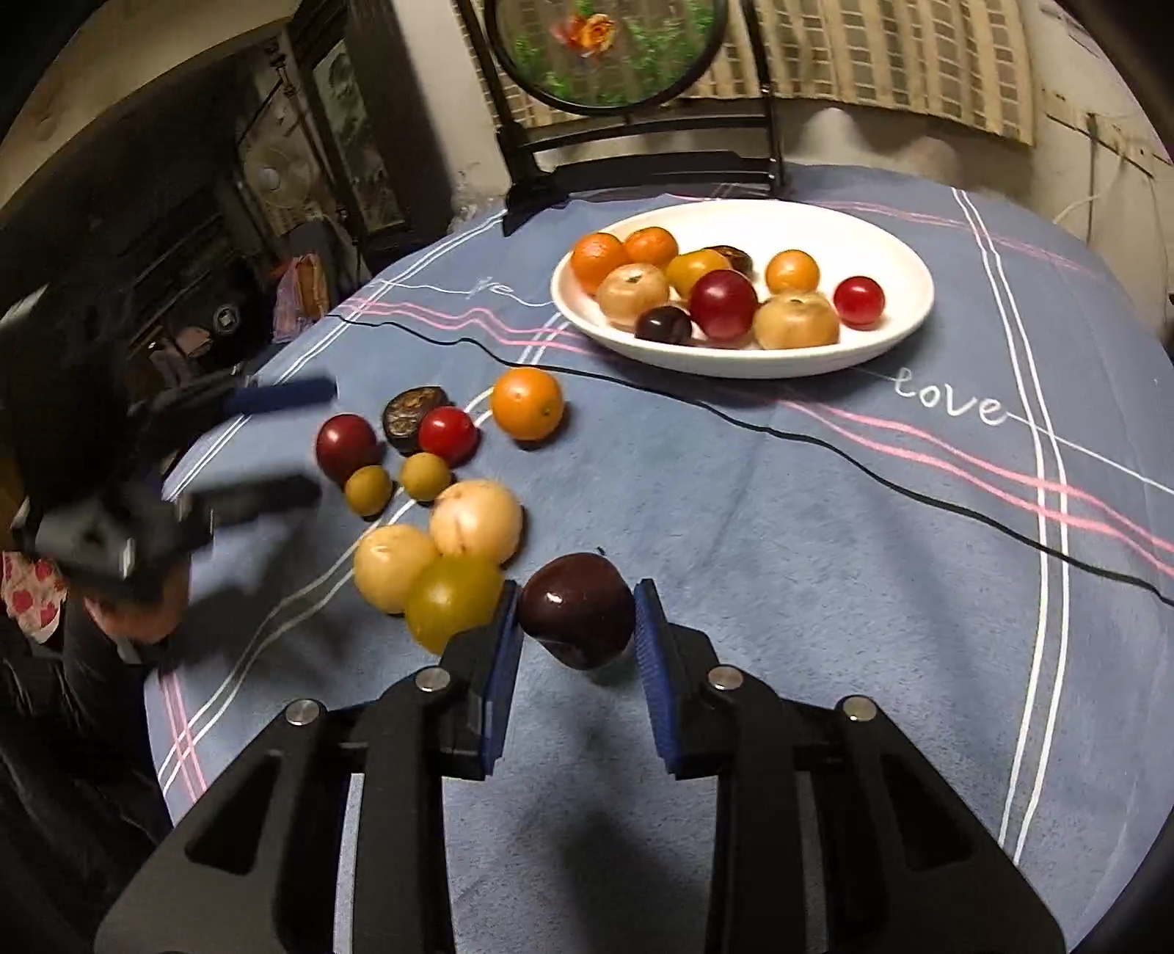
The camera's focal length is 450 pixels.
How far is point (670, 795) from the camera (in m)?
0.11
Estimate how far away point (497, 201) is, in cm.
135.8
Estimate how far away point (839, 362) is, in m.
0.18
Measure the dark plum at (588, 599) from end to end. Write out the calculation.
Real span: about 2.8 cm
Opposite edges: (547, 650), (615, 567)
Span in pixels = sqrt((615 - 547)^2 + (650 - 567)^2) = 107 px
